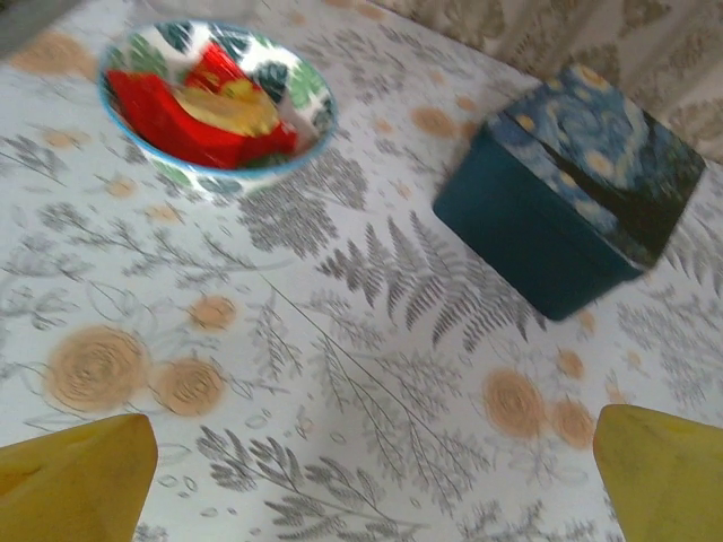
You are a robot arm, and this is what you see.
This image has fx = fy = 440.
**Question:** Which of the squarish dark-blue box at (x=571, y=186) or the round glazed bowl at (x=215, y=178) is the shorter distance from the camera? Answer in a sentence.
**Answer:** Of the squarish dark-blue box at (x=571, y=186) and the round glazed bowl at (x=215, y=178), nearest the camera position is the round glazed bowl.

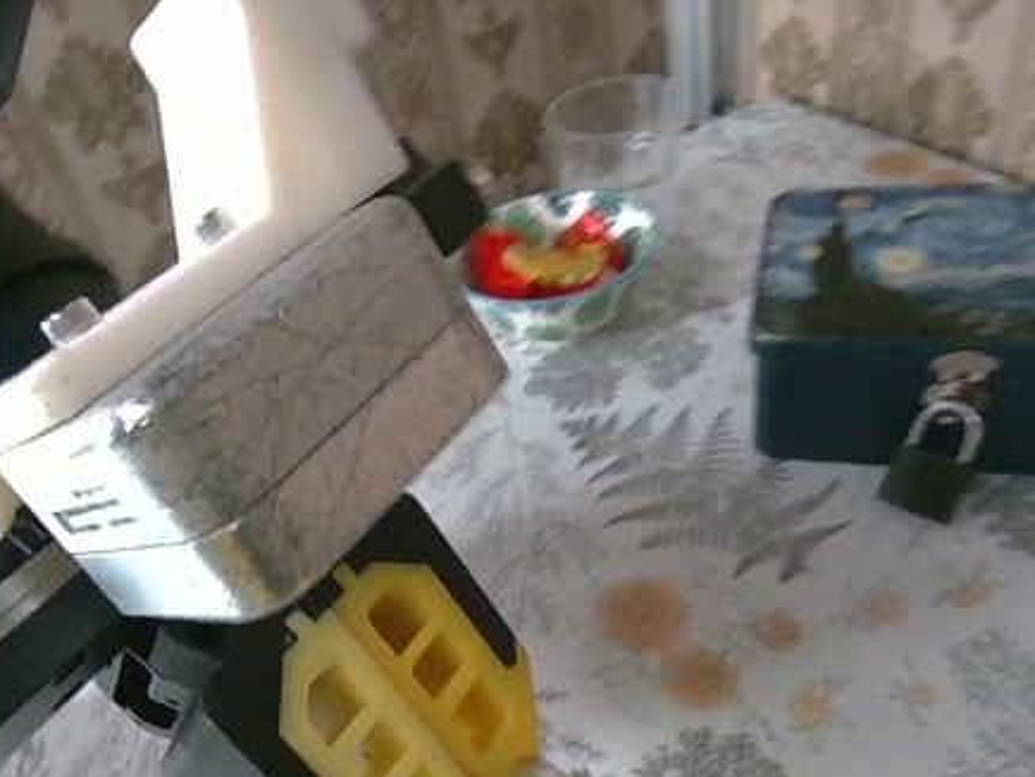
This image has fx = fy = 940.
**Question:** Which of the bowl at (x=587, y=303) or the padlock at (x=933, y=461) is the shorter distance from the camera? Answer in a sentence.
**Answer:** Of the bowl at (x=587, y=303) and the padlock at (x=933, y=461), nearest the camera position is the padlock.

